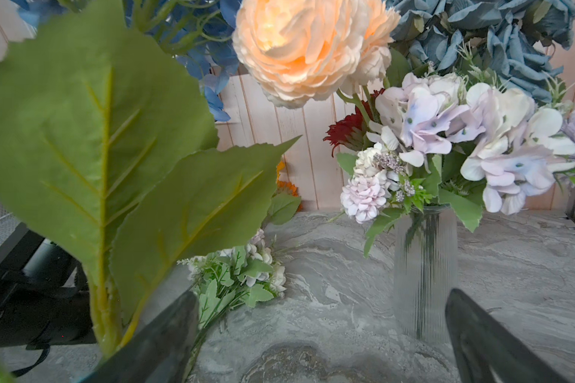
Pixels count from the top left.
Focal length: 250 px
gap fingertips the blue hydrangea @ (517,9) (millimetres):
285
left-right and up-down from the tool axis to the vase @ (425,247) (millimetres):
right 133 / down 139
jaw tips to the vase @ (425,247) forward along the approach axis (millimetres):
167
